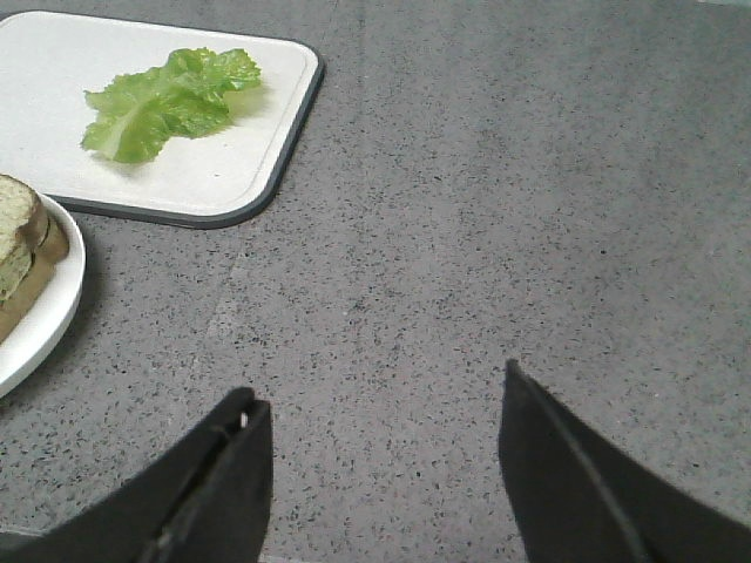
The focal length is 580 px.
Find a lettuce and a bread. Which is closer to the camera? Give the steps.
Lettuce: at (157, 104), depth ~ 43.7 cm
Bread: at (32, 239), depth ~ 32.5 cm
Compare the depths: 32.5 < 43.7
Closer: bread
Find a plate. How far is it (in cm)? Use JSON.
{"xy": [42, 327], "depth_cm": 31.8}
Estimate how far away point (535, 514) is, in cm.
9.5
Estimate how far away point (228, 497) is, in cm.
8.9
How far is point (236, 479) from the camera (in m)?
0.09
